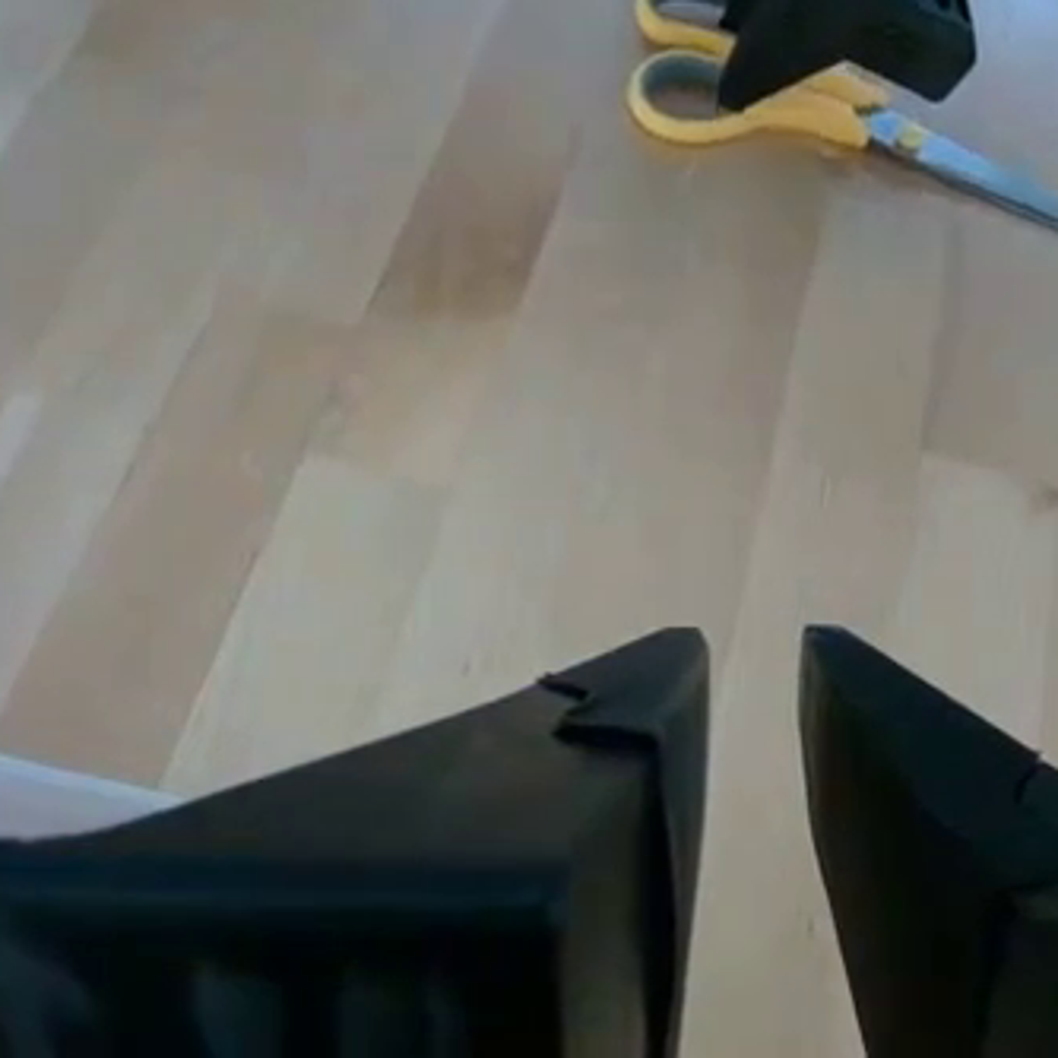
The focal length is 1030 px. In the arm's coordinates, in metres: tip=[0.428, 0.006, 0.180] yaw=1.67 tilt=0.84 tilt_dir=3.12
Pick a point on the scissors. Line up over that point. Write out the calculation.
Scissors: at (825, 102)
Spot straight below the gripper: (584, 888)
Error right in the picture ≈ 0.086 m
Error up in the picture ≈ 0.276 m
Picture right, in the arm's axes = (cos(yaw), sin(yaw)) = (cos(1.67), sin(1.67)) = (-0.099, 0.995)
Picture up, in the arm's axes = (-sin(yaw), cos(yaw)) = (-0.995, -0.099)
Move = error right * picture right + error up * picture up = 0.086 * (-0.099, 0.995) + 0.276 * (-0.995, -0.099) = (-0.283, 0.058) m
New position = tip + move = (0.428, 0.006) + (-0.283, 0.058) = (0.145, 0.064) m
Distance to move = sqrt((-0.283)^2 + 0.058^2) = 0.289 m
Lined up to begin with (within 0.02 m)? 0.289 >= 0.02, so no
